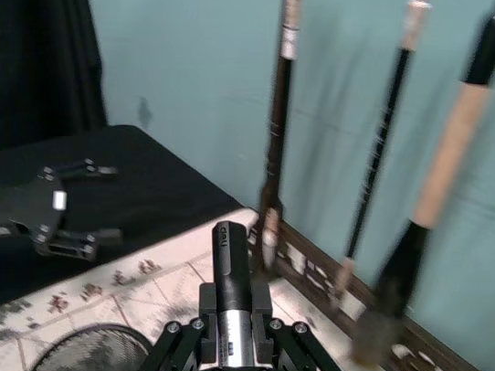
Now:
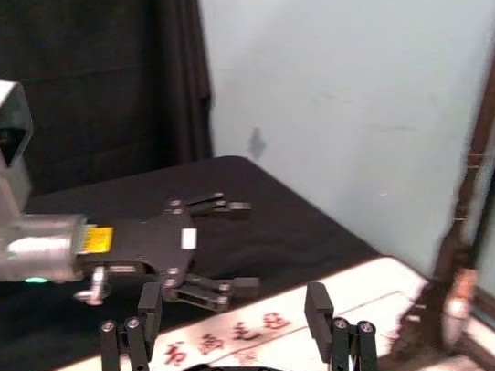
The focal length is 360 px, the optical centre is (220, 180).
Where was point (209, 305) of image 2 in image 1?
[79, 254]
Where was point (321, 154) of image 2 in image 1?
[196, 123]
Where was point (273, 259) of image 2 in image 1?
[151, 217]
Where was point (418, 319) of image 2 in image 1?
[251, 251]
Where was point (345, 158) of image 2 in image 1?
[214, 126]
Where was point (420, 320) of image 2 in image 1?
[252, 251]
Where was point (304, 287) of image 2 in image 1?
[178, 237]
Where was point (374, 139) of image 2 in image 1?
[234, 109]
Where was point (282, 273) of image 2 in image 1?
[158, 228]
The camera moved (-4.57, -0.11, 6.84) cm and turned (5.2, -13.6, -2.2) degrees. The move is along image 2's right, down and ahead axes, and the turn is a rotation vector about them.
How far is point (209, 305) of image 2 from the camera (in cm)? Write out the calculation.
Match in image 1: (79, 254)
Lens distortion: small
Corrected for the turn = (79, 254) rotated by (-5.2, 13.6, 2.2) degrees = (166, 279)
Shift in x = 166 - 209 = -43 px
Pixels from centre = 166 - 220 = -54 px
Depth = (focal length * move right - pixels from centre * move ahead) / shift = (360 * (-4.57) - (-54) * 6.84) / (-43) = (-1645.2 - (-369.36)) / (-43) = -1275.84 / (-43) = 29.7 cm
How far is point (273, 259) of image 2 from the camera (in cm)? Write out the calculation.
Match in image 1: (151, 217)
Lens distortion: small
Corrected for the turn = (151, 217) rotated by (-5.2, 13.6, 2.2) degrees = (235, 249)
Shift in x = 235 - 273 = -38 px
Pixels from centre = 235 - 220 = 15 px
Depth = (focal length * move right - pixels from centre * move ahead) / shift = (360 * (-4.57) - 15 * 6.84) / (-38) = (-1645.2 - 102.6) / (-38) = -1747.8 / (-38) = 46.0 cm
